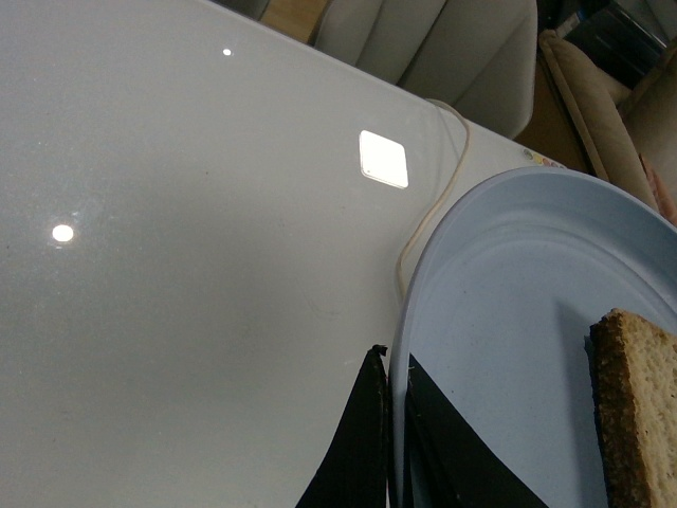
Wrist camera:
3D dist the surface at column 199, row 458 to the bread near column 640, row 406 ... 28.3 centimeters
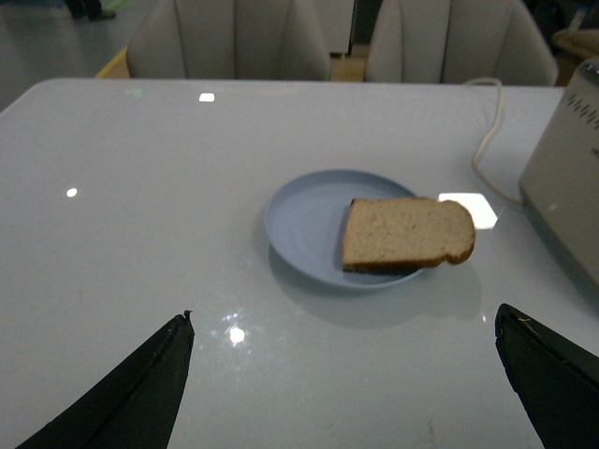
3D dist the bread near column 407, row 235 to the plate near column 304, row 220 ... 12.7 centimeters
